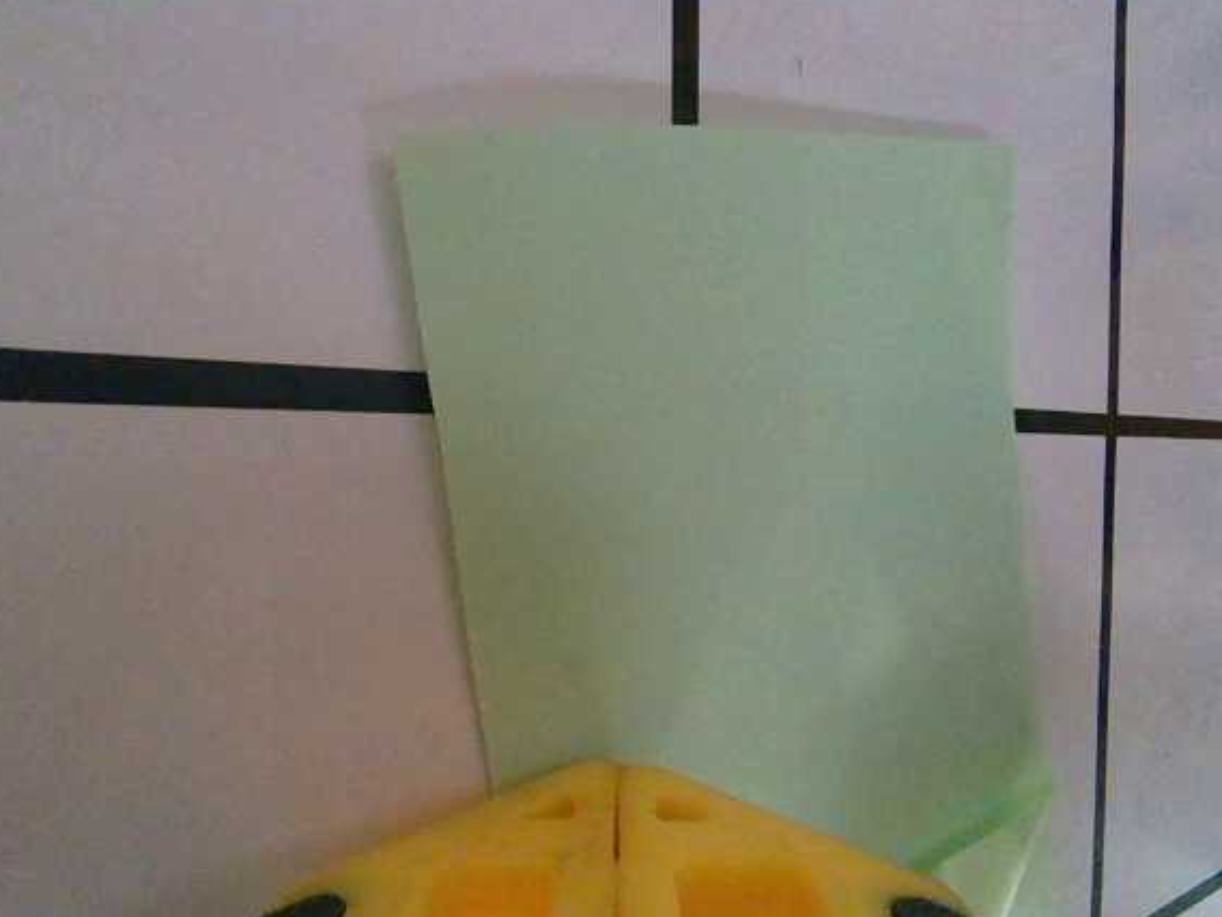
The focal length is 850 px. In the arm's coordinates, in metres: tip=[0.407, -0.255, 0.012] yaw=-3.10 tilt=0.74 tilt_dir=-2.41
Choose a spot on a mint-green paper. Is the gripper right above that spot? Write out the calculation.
Mint-green paper: at (717, 349)
Where the gripper would land: (603, 800)
Gap right in the picture ≈ 0.015 m
Gap up in the picture ≈ 0.051 m
Picture right, in the arm's axes = (cos(yaw), sin(yaw)) = (cos(-3.10), sin(-3.10)) = (-0.999, -0.042)
Picture up, in the arm's axes = (-sin(yaw), cos(yaw)) = (0.042, -0.999)
Move = gap right × picture right + gap up × picture up = 0.015 × (-0.999, -0.042) + 0.051 × (0.042, -0.999) = (-0.013, -0.052) m
Target = tip + move = (0.407, -0.255) + (-0.013, -0.052) = (0.394, -0.307) m
Length of the move = √((-0.013)² + (-0.052)²) = 0.054 m
Lined up (within 0.02 m)? 0.054 ≥ 0.02, so no
